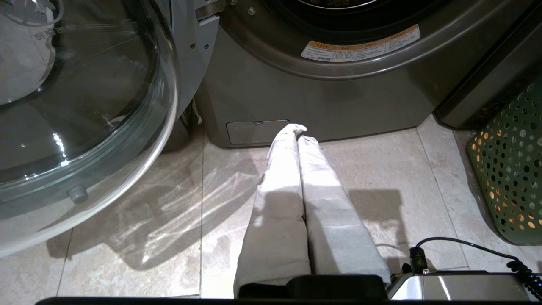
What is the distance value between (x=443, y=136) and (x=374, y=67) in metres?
0.42

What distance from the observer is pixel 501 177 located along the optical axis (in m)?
0.66

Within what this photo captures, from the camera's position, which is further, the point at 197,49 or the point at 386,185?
the point at 386,185

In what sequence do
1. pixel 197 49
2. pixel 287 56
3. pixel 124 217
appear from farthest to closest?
pixel 124 217, pixel 287 56, pixel 197 49

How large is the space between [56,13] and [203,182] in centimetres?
47.1

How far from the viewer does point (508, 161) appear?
635 millimetres

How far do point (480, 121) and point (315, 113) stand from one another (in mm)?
499

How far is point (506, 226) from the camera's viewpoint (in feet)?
2.13

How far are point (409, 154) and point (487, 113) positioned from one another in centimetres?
22.4

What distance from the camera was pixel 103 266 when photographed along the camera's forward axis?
65.1 centimetres

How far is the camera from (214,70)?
1.680ft

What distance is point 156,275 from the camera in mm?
642

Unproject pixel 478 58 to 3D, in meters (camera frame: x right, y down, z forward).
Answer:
(0.434, -0.204, 0.569)

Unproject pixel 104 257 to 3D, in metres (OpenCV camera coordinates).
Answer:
(-0.405, 0.247, 0.660)

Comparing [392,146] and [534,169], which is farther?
[392,146]

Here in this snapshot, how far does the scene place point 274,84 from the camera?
557 millimetres

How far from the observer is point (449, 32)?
0.51 metres

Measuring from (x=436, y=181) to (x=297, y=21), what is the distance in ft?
1.90

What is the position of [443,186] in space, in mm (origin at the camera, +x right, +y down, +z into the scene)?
(469, 83, 743)

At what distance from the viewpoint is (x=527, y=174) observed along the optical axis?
0.59m

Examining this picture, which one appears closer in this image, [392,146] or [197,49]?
[197,49]

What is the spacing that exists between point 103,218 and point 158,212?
142 millimetres

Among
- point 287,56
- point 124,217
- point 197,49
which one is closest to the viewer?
point 197,49
